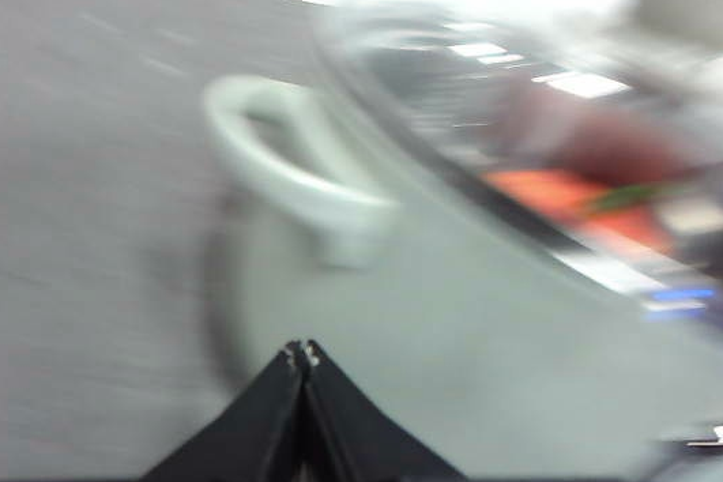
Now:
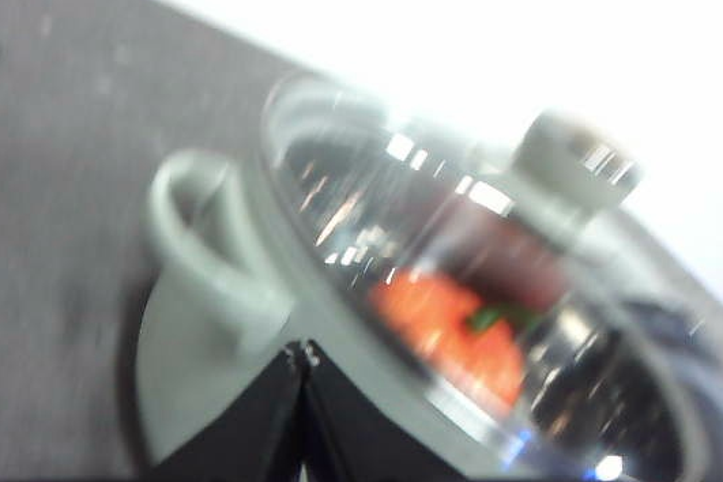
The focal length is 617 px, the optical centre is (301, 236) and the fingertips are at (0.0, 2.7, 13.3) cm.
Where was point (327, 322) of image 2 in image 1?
[442, 213]
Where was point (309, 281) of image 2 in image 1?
[413, 173]
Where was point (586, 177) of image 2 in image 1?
[706, 5]
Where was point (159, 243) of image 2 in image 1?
[228, 156]
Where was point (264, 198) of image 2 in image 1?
[341, 100]
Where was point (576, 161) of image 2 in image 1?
out of view
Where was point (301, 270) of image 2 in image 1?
[401, 163]
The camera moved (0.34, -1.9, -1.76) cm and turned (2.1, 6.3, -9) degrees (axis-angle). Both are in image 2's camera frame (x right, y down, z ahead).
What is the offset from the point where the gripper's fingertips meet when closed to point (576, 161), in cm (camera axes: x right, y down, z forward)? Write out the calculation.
Match in image 1: out of view, so can't triangulate
Depth by eye ~ 22.9 cm
Right of the camera = (x - centre x) * depth / focal length = (576 - 301) * 22.9 / 617 = 10.2 cm
Down from the camera = (y - centre y) * depth / focal length = (161 - 236) * 22.9 / 617 = -2.8 cm
From the fingertips = (right, down, depth) - fingertips = (10.2, -2.8, 22.9) - (0.0, 2.7, 13.3) = (10.2, -5.5, 9.6) cm
Would closing now pinch that exact spot? no
